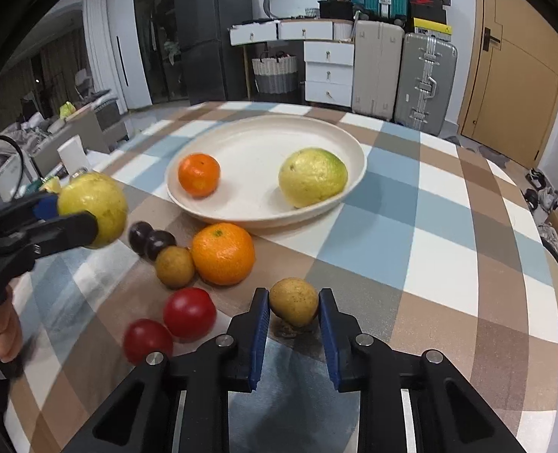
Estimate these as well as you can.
### Relative to the camera, is the small brown fruit @ (293,302) nearer than the plate @ (255,144)? Yes or no?
Yes

### Relative to the camera, is pixel (220,351) nearer than pixel (424,105)? Yes or no?
Yes

### Relative to the camera, is pixel (160,300) nearer than pixel (120,127)? Yes or no?
Yes

### Relative to the camera, is pixel (212,178) nearer than pixel (253,171)? Yes or no?
Yes

### The small brown fruit @ (293,302) is how far from the plate @ (255,144) (m)?
0.218 m

